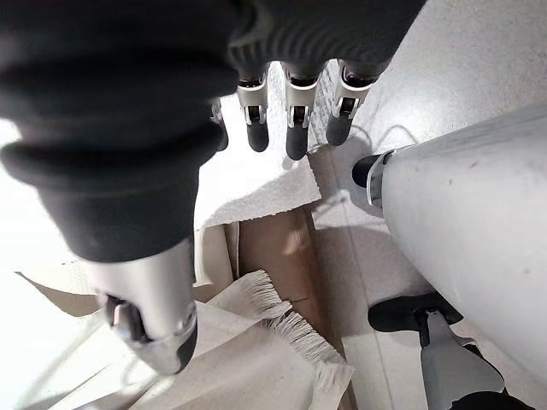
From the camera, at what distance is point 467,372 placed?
344 millimetres

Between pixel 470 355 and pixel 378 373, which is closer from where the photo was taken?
pixel 470 355

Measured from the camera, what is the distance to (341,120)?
0.480 ft

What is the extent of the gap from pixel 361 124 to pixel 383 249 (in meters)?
0.265

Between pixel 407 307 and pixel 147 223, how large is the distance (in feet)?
2.031

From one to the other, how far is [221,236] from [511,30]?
2.026 feet

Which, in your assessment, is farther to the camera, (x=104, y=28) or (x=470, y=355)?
(x=470, y=355)

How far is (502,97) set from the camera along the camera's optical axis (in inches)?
19.28

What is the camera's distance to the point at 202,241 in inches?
14.13

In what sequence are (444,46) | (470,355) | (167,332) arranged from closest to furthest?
(167,332)
(470,355)
(444,46)

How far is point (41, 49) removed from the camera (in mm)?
39

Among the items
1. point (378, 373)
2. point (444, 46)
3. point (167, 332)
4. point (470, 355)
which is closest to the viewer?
point (167, 332)

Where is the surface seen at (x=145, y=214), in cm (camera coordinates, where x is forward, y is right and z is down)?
(6.1, -2.6, -0.1)

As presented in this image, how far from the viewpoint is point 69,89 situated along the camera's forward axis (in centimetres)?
4.2

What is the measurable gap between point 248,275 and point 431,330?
35.2cm

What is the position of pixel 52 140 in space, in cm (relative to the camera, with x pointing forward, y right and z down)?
(4.7, -3.6, -1.3)

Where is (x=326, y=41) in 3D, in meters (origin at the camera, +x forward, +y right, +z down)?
(0.067, 0.016, -0.044)

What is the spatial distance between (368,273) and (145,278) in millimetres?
597

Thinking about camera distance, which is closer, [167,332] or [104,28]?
[104,28]

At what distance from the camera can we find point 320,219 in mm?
588

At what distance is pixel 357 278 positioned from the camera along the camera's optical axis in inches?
23.56

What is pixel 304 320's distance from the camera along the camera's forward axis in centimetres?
38.1

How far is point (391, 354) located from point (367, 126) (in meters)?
0.512
